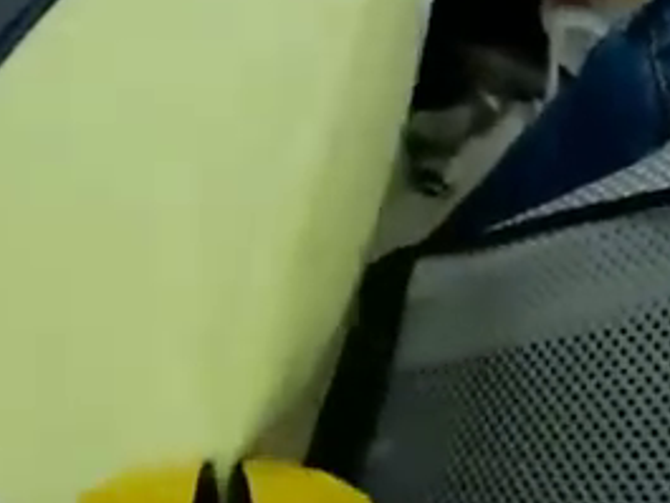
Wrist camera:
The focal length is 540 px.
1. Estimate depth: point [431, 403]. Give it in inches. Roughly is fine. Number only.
8
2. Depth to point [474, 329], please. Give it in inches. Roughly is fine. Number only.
8
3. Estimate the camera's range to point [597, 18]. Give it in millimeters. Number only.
655
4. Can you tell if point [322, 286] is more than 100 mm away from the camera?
Yes.
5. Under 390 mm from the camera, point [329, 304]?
Yes.
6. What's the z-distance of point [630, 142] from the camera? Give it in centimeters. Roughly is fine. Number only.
17
